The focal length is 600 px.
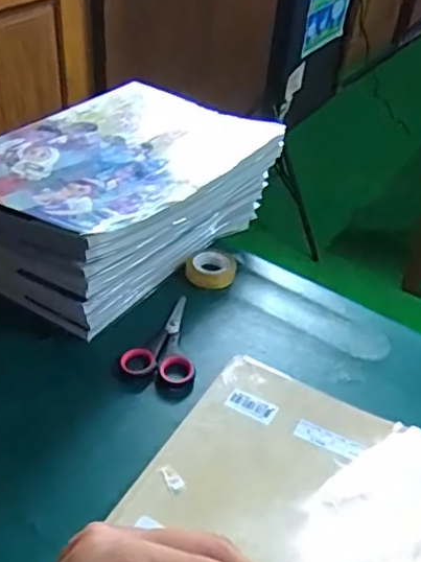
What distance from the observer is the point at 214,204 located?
590mm

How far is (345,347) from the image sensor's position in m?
0.52

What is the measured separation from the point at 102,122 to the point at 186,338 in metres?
0.27

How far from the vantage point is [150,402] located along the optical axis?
45.9cm

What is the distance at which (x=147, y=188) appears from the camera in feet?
1.75

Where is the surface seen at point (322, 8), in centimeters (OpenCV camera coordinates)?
(40.2, -99.6, 234.8)

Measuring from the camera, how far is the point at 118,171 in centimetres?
55.7

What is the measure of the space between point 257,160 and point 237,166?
3.6 centimetres

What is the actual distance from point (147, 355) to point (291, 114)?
7.524ft

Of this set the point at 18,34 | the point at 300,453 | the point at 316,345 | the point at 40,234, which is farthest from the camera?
the point at 18,34

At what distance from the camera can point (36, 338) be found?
1.728 ft

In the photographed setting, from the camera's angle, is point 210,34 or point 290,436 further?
point 210,34

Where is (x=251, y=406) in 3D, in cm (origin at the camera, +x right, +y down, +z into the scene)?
(3.0, 9.6, 44.8)

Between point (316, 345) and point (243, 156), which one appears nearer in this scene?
point (316, 345)

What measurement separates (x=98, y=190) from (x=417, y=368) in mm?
309

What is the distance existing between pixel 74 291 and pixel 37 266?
0.05m

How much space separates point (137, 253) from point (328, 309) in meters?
0.18

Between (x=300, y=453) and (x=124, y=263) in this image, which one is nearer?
(x=300, y=453)

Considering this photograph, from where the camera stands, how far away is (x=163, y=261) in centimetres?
55.3

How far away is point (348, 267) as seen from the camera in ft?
6.16

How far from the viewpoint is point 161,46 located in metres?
1.72

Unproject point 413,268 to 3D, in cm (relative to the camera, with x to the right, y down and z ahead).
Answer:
(58.3, -2.8, 181.4)

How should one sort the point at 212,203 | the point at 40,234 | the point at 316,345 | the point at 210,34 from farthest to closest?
the point at 210,34 → the point at 212,203 → the point at 316,345 → the point at 40,234
